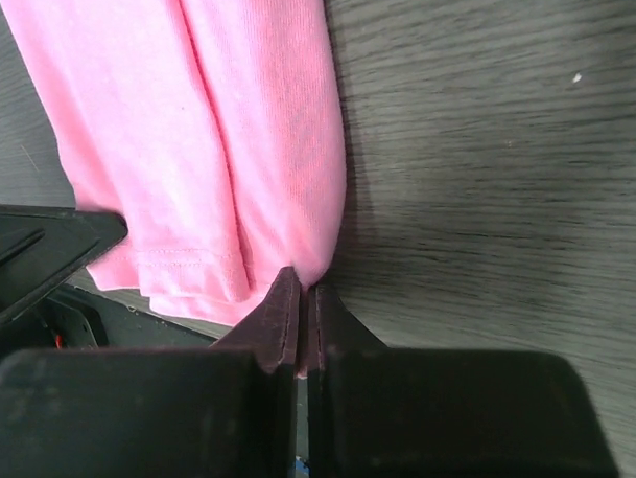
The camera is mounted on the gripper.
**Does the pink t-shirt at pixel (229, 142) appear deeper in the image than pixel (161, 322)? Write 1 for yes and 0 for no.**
0

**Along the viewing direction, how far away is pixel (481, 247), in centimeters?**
About 11.2 centimeters

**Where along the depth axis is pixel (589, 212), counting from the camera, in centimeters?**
About 9.3 centimeters

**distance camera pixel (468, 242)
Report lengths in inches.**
About 4.5 inches

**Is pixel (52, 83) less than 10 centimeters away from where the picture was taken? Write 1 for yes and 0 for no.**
0

